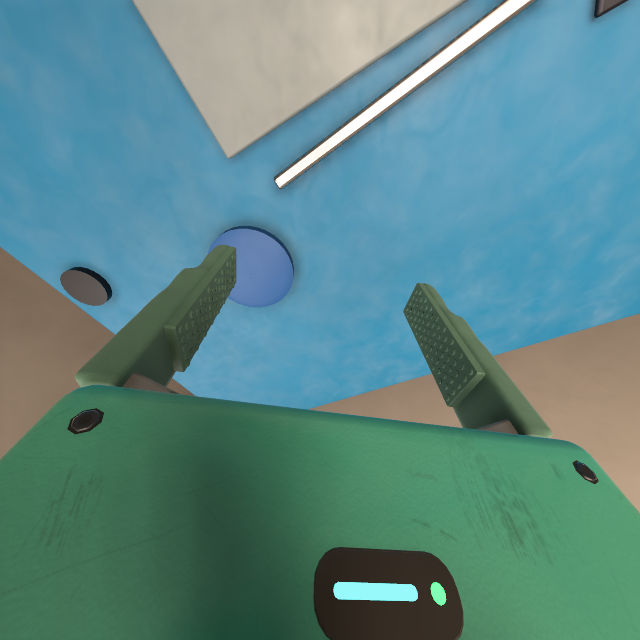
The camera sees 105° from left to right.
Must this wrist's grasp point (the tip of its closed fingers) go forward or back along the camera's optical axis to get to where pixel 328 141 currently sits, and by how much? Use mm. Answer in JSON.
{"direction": "forward", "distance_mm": 89}

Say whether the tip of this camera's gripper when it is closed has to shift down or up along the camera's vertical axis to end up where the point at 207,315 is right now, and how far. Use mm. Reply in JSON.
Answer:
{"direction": "down", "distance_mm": 20}

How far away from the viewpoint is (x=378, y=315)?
1.214 ft

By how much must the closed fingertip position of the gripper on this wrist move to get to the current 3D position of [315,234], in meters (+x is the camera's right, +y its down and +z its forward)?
(-0.010, -0.082, 0.153)

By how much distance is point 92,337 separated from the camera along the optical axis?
46.66 inches

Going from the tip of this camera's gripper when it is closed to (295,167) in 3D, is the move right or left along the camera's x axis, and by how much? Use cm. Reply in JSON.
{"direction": "left", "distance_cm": 2.9}

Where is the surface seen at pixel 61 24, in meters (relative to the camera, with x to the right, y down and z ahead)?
(-0.209, -0.239, 0.197)

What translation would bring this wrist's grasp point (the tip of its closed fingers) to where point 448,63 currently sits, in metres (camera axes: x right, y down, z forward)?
(0.103, -0.192, 0.058)

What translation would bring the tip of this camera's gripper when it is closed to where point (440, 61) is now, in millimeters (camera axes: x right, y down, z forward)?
(96, -192, 57)

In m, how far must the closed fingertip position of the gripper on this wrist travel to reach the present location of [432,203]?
0.211

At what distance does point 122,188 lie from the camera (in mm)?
268

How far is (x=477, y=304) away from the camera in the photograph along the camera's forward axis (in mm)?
357

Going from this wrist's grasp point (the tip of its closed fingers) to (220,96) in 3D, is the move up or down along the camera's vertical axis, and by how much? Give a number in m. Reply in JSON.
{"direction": "up", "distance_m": 0.178}

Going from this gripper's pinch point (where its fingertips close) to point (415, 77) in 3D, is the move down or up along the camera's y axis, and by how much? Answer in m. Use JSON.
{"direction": "up", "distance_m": 0.185}

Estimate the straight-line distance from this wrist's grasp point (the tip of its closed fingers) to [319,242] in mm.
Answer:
175

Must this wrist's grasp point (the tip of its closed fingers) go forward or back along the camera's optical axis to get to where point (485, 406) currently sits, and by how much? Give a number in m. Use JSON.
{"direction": "back", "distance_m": 0.057}

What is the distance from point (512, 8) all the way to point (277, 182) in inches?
8.80

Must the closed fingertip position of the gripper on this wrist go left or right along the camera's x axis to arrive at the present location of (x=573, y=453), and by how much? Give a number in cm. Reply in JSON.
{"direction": "right", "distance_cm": 5.1}
